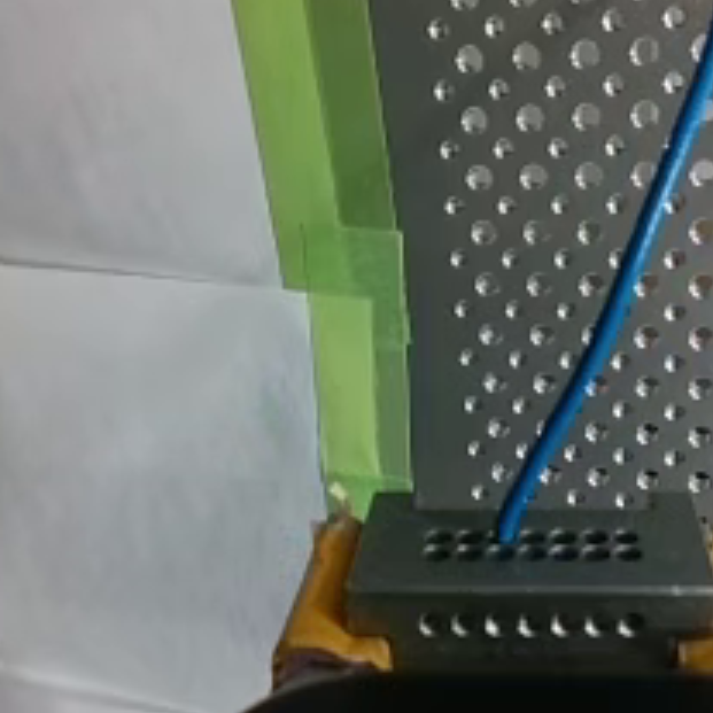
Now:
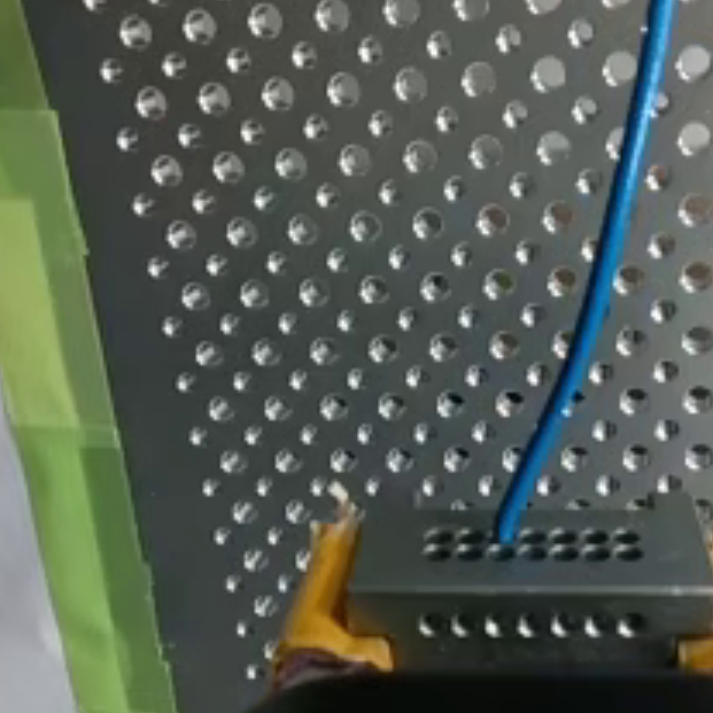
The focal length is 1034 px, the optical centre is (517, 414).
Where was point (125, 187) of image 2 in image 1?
[451, 294]
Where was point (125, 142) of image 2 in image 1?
[456, 260]
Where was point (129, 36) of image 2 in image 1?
[474, 179]
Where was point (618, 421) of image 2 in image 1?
out of view
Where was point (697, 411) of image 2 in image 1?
out of view
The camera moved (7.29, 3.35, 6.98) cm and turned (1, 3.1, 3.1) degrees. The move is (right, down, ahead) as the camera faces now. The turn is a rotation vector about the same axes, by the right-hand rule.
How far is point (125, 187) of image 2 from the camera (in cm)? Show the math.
In image 1: (451, 294)
Lens distortion: small
Without the rotation = (451, 294) rotated by (-1, -3.1, -3.1) degrees = (389, 317)
Parallax in x = 389 - 125 = 264 px
Pixels from centre = 389 - 517 = -128 px
Depth = (focal length · move right - pixels from centre · move ahead) / parallax = (1034 · 7.29 - (-128) · 6.98) / 264 = (7537.86 - (-893.44)) / 264 = 8431.3 / 264 = 31.9 cm
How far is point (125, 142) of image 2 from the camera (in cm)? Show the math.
In image 1: (456, 260)
Lens distortion: small
Without the rotation = (456, 260) rotated by (-1, -3.1, -3.1) degrees = (392, 283)
Parallax in x = 392 - 125 = 267 px
Pixels from centre = 392 - 517 = -125 px
Depth = (focal length · move right - pixels from centre · move ahead) / parallax = (1034 · 7.29 - (-125) · 6.98) / 267 = (7537.86 - (-872.5)) / 267 = 8410.36 / 267 = 31.5 cm
